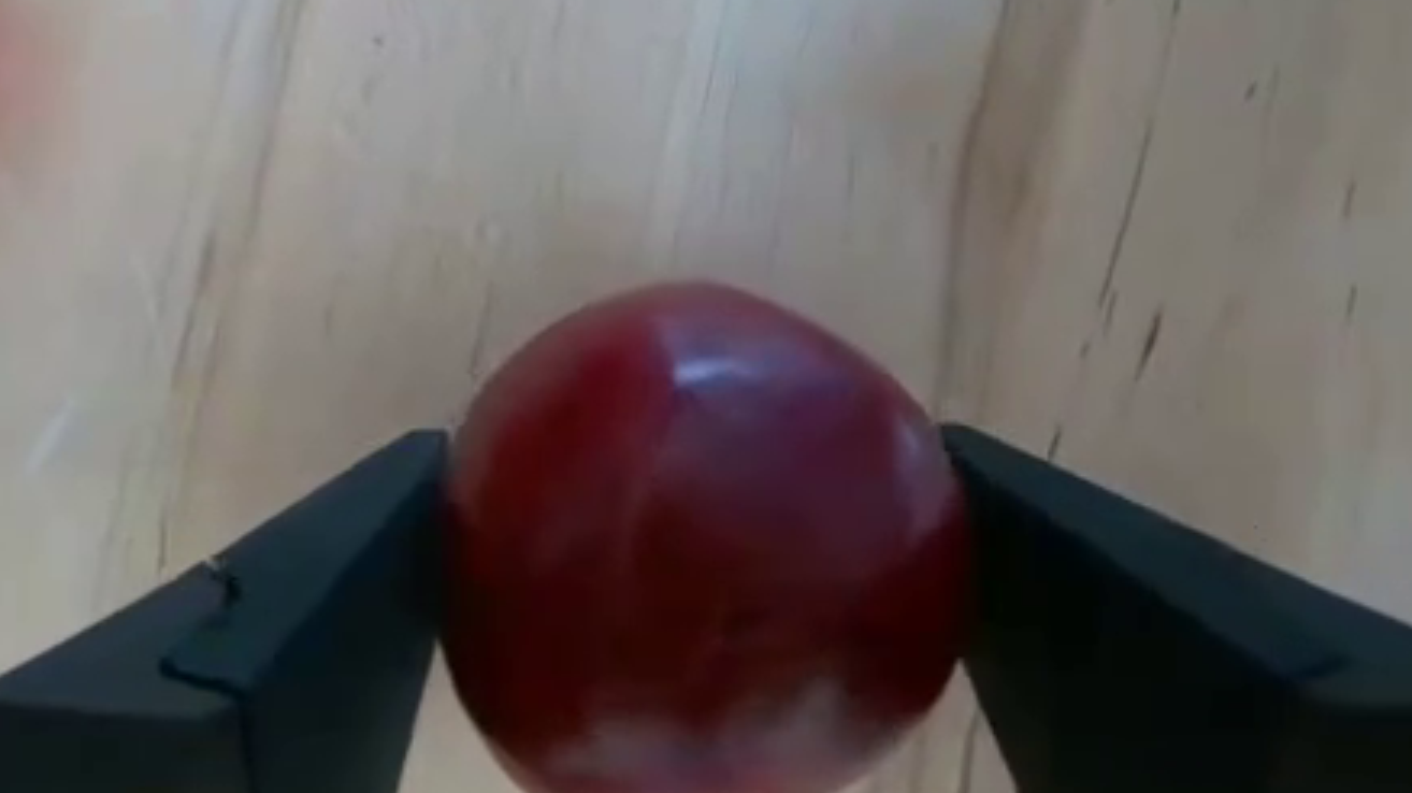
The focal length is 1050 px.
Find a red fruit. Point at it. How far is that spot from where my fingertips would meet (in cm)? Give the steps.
Where the fingertips would meet: at (706, 462), depth ≈ 10.9 cm
Red fruit: at (707, 536), depth ≈ 7.9 cm
Ahead = object depth - fingertip depth = 7.9 - 10.9 = -3.0 cm
Right of the fingertips ≈ -0.3 cm
Down from the fingertips ≈ 0.1 cm
Straight-line distance = √(ahead² + right² + down²) = √((-3.0)² + (-0.3)² + 0.1²) = 3.0 cm
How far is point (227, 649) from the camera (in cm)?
6.1
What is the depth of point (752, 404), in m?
0.083
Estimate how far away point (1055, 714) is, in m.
0.080
